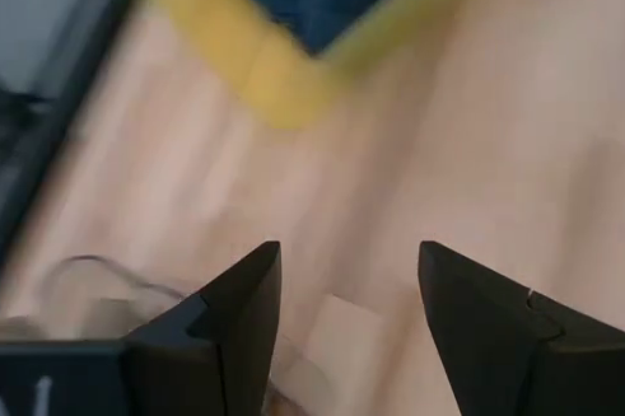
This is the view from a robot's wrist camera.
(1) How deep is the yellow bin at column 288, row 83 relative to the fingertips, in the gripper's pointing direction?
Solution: About 23.8 cm along the axis.
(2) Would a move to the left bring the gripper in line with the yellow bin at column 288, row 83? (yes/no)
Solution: yes
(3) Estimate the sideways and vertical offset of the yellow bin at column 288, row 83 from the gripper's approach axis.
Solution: Move 3.2 cm left and 2.5 cm up.
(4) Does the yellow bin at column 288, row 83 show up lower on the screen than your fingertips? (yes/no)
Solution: No.
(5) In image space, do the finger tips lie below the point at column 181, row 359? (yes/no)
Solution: No.
